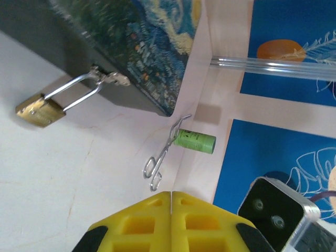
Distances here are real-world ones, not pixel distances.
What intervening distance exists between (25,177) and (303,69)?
2.880 ft

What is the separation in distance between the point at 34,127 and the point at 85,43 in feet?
0.368

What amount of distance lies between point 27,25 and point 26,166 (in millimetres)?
129

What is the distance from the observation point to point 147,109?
0.260 m

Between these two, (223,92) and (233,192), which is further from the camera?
(223,92)

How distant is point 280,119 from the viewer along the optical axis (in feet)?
2.401

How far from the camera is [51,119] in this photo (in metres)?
0.185

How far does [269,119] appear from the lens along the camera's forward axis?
2.438ft

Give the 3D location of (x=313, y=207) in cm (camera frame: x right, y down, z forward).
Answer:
(9.7, 5.4, 13.7)

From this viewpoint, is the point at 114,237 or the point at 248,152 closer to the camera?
the point at 114,237

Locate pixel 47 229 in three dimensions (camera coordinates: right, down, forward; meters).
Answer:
(-0.136, 0.116, 0.230)

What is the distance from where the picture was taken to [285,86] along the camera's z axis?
76.7 cm

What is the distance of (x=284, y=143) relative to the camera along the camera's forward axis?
0.701 meters

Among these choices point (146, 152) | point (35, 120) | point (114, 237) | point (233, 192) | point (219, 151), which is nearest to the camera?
point (114, 237)

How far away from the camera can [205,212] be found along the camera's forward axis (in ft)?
0.234

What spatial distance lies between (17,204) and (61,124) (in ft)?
0.281

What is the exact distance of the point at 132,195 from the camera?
407 mm

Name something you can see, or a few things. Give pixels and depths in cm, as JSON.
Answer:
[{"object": "green cylinder", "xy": [195, 140], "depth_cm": 55.3}, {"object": "starry-night tin", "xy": [136, 47], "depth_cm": 17.1}, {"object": "padlock", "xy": [39, 111], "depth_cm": 17.3}]
